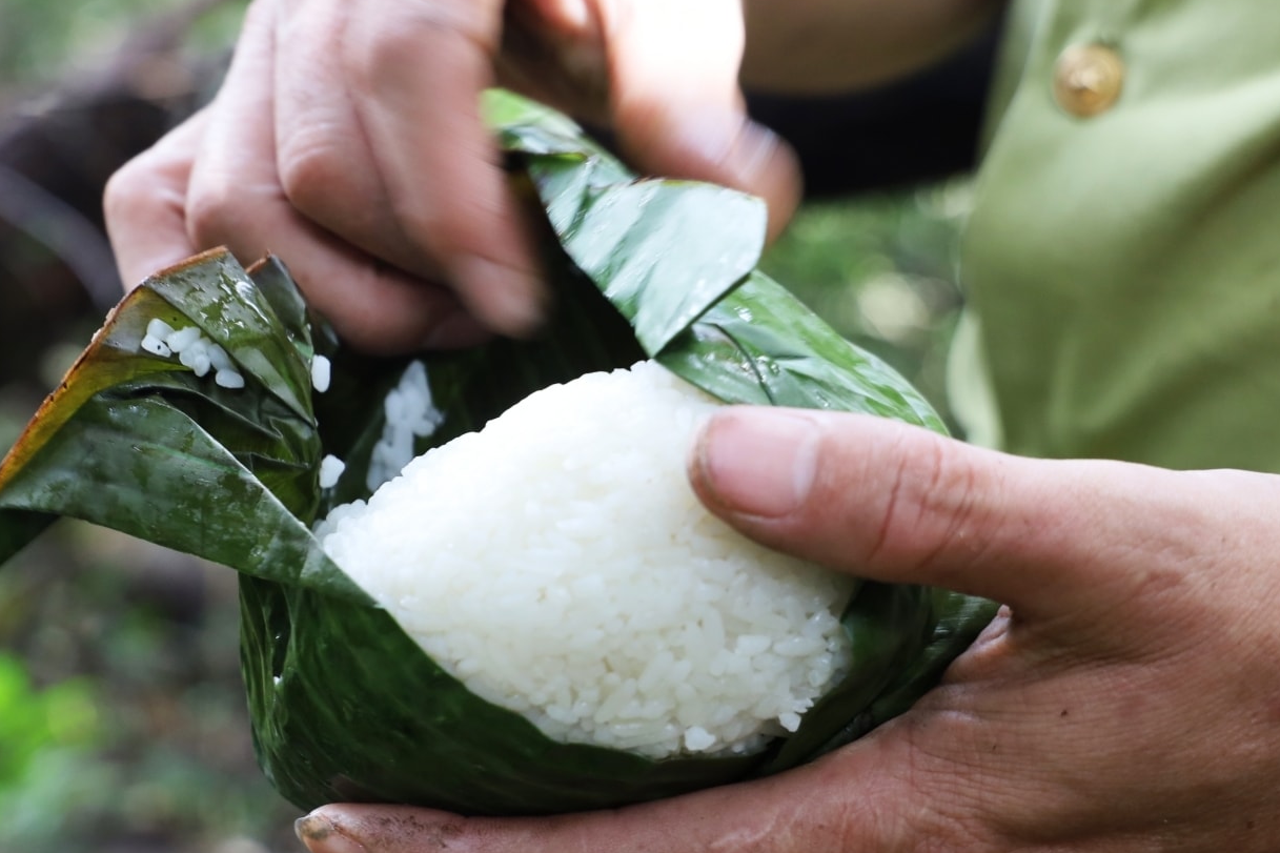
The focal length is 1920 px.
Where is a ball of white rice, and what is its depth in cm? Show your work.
Location: (595, 576)
Endpoints: (389, 483), (834, 682)
Apparent span = √((834 − 389)² + (682 − 483)²) = 487 px
Real span ≈ 7.5 cm
Distance from the camera = focal length × real span ÷ apparent span = 1920 × 7.5 ÷ 487 = 29.6 cm
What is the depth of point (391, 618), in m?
0.293
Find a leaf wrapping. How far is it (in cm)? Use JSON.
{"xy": [283, 437], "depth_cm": 32.8}
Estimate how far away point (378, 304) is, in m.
0.355
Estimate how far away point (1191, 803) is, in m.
0.291
